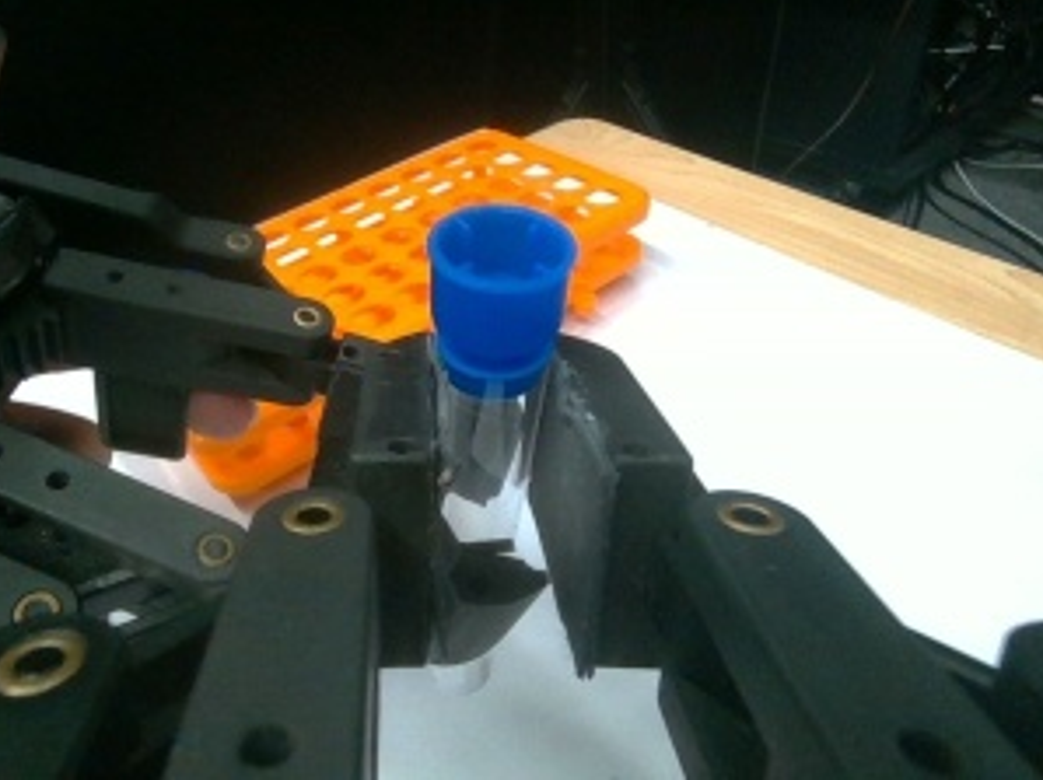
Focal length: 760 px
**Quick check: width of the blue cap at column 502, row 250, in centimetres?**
1.2 centimetres

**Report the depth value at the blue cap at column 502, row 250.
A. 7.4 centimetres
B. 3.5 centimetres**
A. 7.4 centimetres

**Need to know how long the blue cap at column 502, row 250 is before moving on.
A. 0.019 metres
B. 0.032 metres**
A. 0.019 metres

